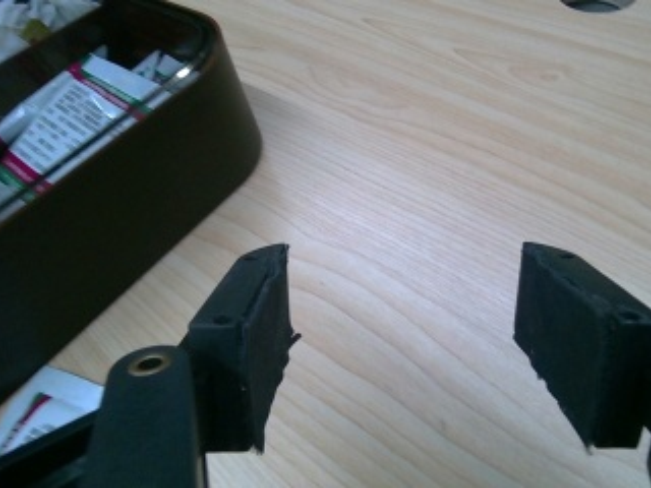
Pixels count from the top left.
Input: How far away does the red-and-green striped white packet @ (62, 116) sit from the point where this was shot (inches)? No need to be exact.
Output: 8 inches
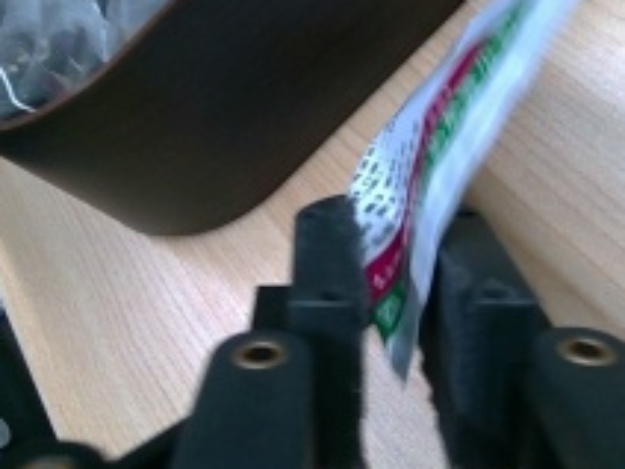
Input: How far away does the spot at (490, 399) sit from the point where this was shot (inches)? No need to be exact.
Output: 3 inches
